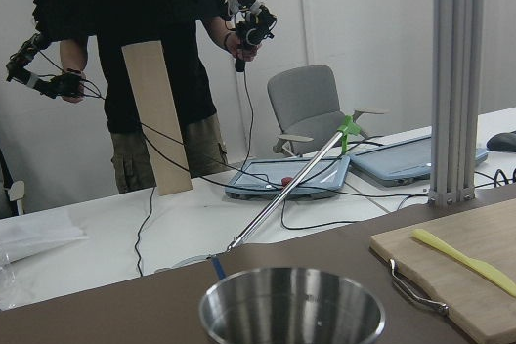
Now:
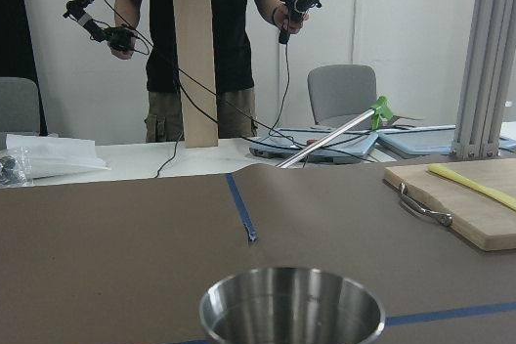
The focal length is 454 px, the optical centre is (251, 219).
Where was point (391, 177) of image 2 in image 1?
[378, 248]
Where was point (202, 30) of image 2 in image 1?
[159, 80]
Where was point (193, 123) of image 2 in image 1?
[164, 172]
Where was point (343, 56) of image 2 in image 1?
[298, 55]
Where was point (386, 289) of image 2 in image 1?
out of view
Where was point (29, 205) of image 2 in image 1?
[21, 341]
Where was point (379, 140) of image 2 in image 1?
[352, 163]
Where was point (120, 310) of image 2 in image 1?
out of view
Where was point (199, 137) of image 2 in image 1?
[173, 183]
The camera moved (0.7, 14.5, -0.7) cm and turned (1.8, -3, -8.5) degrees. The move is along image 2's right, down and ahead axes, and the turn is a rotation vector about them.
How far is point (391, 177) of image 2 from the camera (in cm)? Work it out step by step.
Match in image 1: (378, 248)
Lens distortion: small
Without the rotation = (378, 248) rotated by (-1.8, 3, 8.5) degrees = (397, 283)
Parallax in y = 283 - 177 = 106 px
Pixels from centre = 283 - 219 = 64 px
Depth = (focal length * move down - pixels from centre * move ahead) / parallax = (454 * 14.5 - 64 * (-0.7)) / 106 = (6583 - (-44.8)) / 106 = 6627.8 / 106 = 62.5 cm
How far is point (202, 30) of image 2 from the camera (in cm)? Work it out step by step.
Match in image 1: (159, 80)
Lens distortion: small
Without the rotation = (159, 80) rotated by (-1.8, 3, 8.5) degrees = (204, 86)
Parallax in y = 86 - 30 = 56 px
Pixels from centre = 86 - 219 = -133 px
Depth = (focal length * move down - pixels from centre * move ahead) / parallax = (454 * 14.5 - (-133) * (-0.7)) / 56 = (6583 - 93.1) / 56 = 6489.9 / 56 = 115.9 cm
